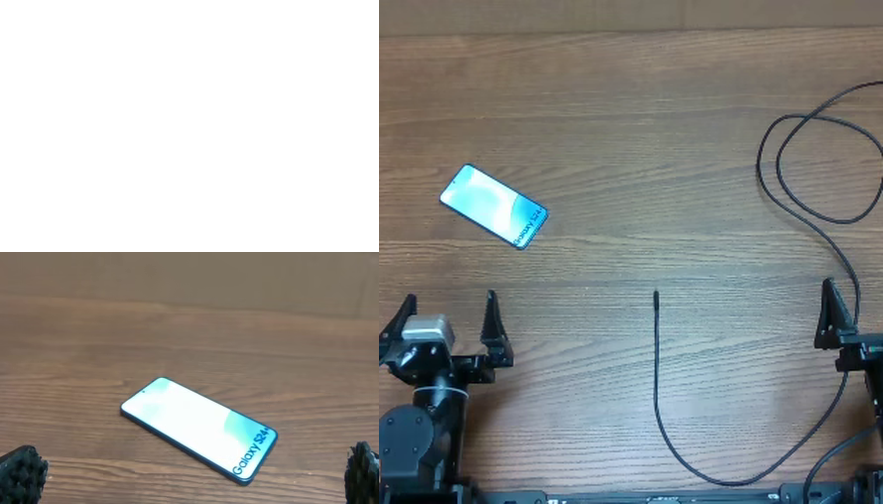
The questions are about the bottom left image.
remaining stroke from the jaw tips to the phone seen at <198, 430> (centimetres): 18.6
